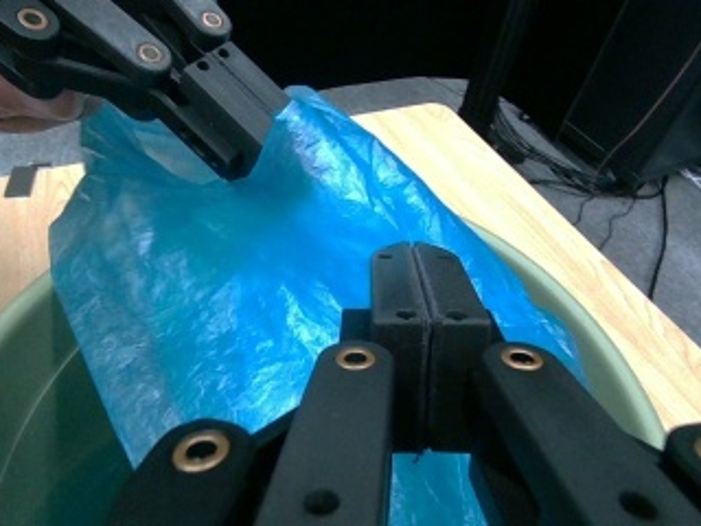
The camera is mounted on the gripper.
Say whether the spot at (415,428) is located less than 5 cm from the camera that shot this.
no
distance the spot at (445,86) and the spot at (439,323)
about 186 cm
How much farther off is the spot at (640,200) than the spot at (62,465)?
about 140 cm
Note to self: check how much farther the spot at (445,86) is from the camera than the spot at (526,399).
about 171 cm
